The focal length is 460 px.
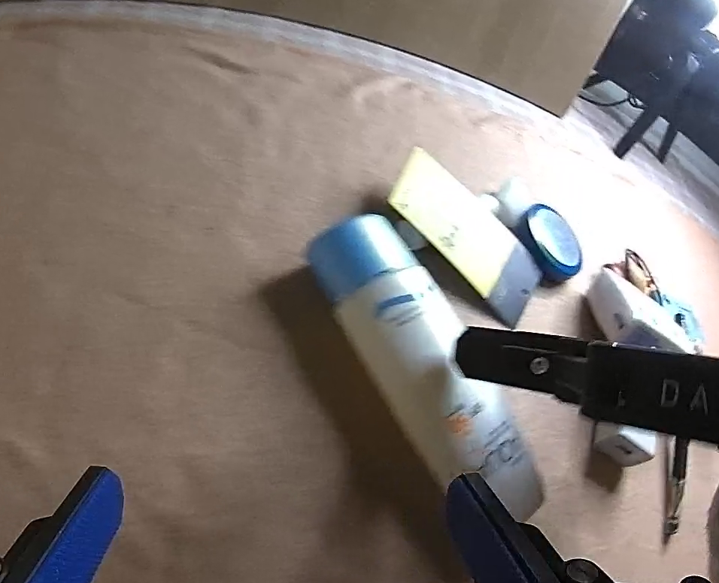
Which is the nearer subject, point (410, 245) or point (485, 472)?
point (485, 472)

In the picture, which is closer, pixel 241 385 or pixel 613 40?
pixel 241 385

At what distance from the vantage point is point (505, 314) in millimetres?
239

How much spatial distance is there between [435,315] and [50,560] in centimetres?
15.4

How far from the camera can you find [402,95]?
1.055 feet

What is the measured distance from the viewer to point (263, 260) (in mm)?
205

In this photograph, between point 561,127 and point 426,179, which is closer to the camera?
point 426,179

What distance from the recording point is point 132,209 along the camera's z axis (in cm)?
19.5

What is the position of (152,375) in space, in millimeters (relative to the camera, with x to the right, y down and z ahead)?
(-77, 31, 160)

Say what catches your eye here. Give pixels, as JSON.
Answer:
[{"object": "pen", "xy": [674, 493]}]

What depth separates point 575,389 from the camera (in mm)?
127

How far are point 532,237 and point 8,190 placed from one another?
28.6cm

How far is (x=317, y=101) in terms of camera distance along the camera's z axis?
0.926 ft

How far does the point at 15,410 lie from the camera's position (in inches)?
5.22

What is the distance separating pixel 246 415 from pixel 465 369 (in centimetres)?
8.3

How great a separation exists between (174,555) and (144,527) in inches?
0.56

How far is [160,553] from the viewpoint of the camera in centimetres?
12.9

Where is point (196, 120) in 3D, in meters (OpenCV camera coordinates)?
(-0.088, -0.099, 0.239)
